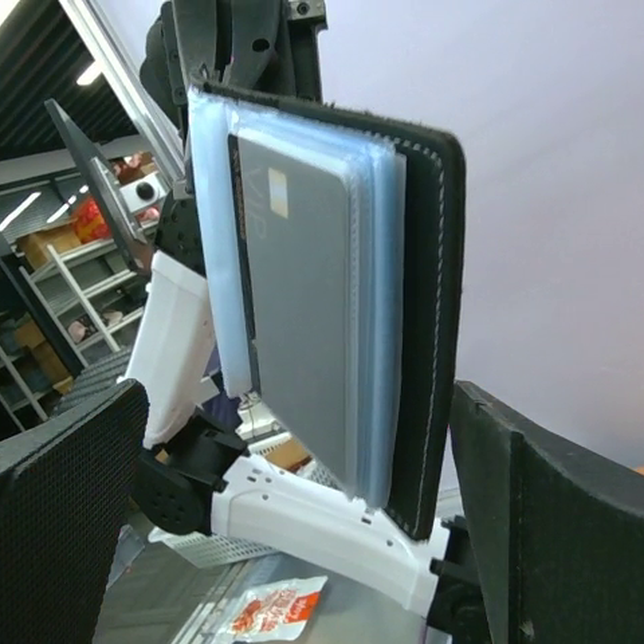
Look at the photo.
Q1. Give the vector from the gripper fingertips to the grey credit card in inches, in the camera frame with x forward, y left, z up.
A1. (-0.6, 0.0, 1.9)

